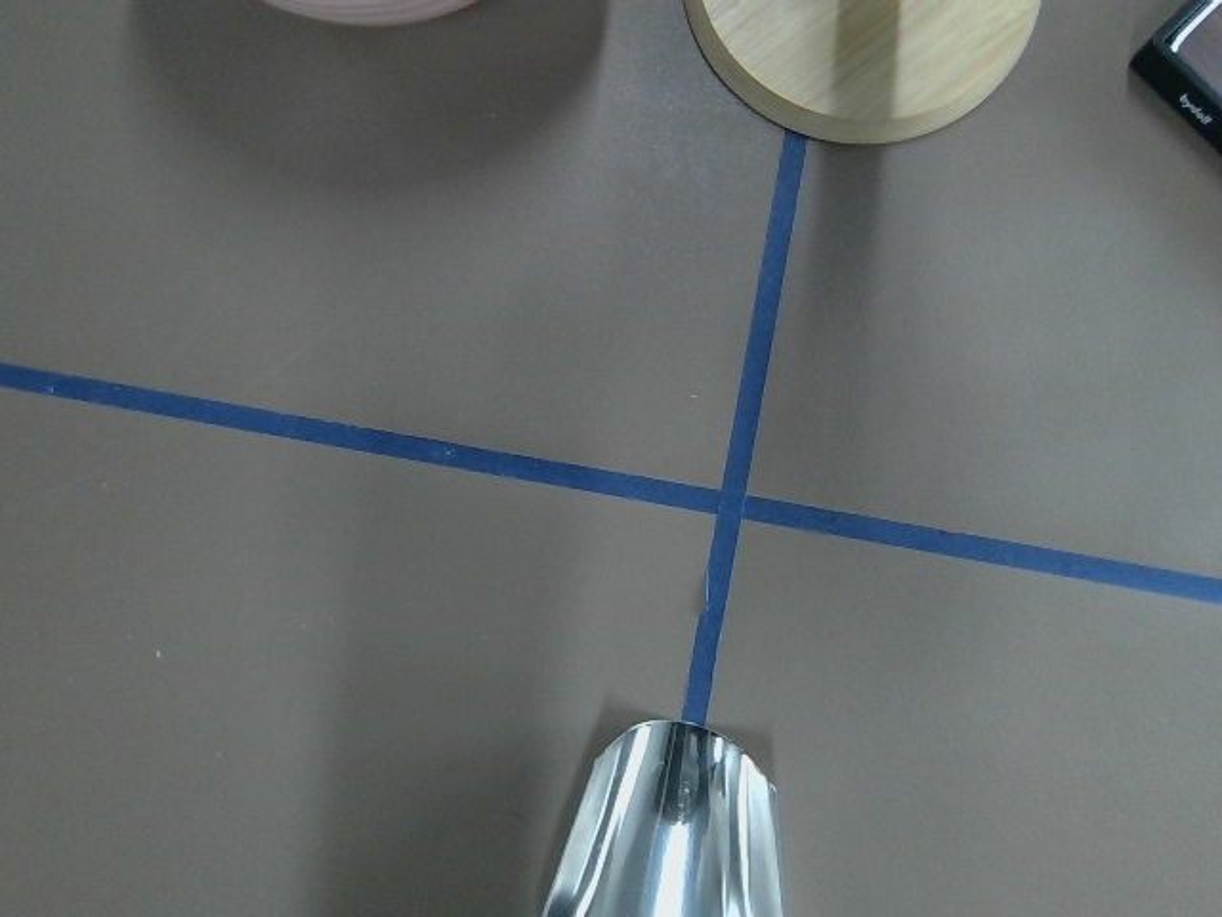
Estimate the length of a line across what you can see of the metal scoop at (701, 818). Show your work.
Physical span: about 7.7 cm
Edge pixels: (577, 818), (776, 818)
Span in pixels = 776 - 577 = 199 px
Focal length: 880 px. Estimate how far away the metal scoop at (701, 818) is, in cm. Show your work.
Distance = focal length * physical span / span in pixels = 880 * 7.7 / 199 = 34.1 cm
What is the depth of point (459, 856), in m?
0.356
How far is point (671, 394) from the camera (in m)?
0.367
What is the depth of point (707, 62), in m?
0.377
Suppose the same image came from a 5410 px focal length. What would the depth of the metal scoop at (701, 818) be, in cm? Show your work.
Distance = focal length * physical span / span in pixels = 5410 * 7.7 / 199 = 209.3 cm
